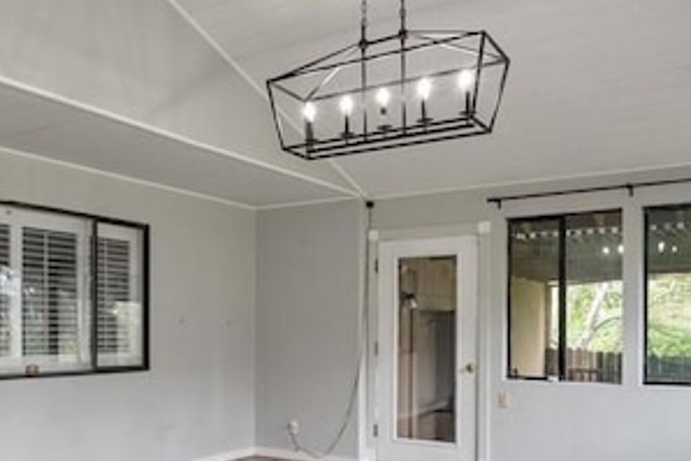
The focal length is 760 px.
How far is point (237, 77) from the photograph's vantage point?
5.66 meters

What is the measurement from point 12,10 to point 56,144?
1289 mm

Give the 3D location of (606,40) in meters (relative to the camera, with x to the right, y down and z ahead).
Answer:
(1.52, -1.11, 5.03)

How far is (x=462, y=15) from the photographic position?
197 inches

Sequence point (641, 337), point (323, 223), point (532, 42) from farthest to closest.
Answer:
1. point (323, 223)
2. point (641, 337)
3. point (532, 42)

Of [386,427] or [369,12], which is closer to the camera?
[369,12]

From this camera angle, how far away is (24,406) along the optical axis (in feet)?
16.4

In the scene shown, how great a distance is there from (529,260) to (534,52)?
6.53 ft

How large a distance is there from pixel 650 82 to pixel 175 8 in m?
3.07

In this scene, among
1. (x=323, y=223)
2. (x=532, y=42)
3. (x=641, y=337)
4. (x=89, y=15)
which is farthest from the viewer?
(x=323, y=223)

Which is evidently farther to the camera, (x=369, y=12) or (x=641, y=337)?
(x=641, y=337)

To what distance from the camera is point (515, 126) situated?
5899 mm

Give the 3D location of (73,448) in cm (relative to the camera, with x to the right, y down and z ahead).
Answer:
(-205, 164, 535)

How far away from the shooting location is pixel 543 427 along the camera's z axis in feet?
20.8

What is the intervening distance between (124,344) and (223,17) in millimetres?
2655

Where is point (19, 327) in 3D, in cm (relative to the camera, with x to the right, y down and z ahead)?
(-230, 68, 506)

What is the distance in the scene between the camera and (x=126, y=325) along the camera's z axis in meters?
6.03

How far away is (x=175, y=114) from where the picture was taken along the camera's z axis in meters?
4.93

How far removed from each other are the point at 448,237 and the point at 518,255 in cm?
61

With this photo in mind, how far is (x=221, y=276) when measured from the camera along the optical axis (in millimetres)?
7139

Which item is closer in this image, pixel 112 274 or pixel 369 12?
pixel 369 12

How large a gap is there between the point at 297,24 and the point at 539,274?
2887 mm

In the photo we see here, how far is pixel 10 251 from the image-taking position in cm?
504
